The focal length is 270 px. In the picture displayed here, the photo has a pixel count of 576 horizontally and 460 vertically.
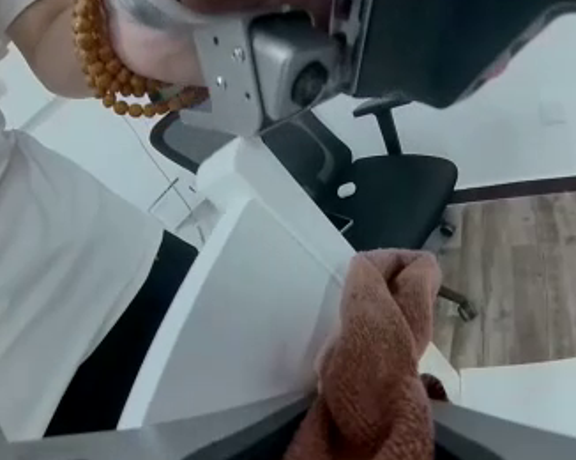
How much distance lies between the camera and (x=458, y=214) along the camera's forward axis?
98.6 centimetres

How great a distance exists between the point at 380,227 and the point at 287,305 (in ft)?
1.909

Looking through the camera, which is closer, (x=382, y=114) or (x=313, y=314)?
(x=313, y=314)

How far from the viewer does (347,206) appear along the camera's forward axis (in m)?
0.791

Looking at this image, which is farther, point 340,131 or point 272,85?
point 340,131

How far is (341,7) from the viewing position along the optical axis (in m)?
0.080

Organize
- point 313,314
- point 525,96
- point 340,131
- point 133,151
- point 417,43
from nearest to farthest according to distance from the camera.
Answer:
point 417,43 → point 313,314 → point 525,96 → point 340,131 → point 133,151

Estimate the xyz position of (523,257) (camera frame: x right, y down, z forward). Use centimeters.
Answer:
(80.3, 8.0, 68.6)

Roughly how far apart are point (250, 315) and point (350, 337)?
3.7 centimetres

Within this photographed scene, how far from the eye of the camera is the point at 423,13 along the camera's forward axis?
0.206ft

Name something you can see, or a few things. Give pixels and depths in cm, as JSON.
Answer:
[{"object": "rust-brown cloth", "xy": [371, 344], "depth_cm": 8.2}]

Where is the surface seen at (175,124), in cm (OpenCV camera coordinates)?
(-40.5, -37.1, 92.8)

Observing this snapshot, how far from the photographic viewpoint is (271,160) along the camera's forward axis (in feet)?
0.387

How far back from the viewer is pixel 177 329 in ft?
0.246

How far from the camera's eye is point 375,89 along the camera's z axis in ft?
0.315

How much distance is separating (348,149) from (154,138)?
0.687 metres

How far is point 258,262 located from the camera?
105 mm
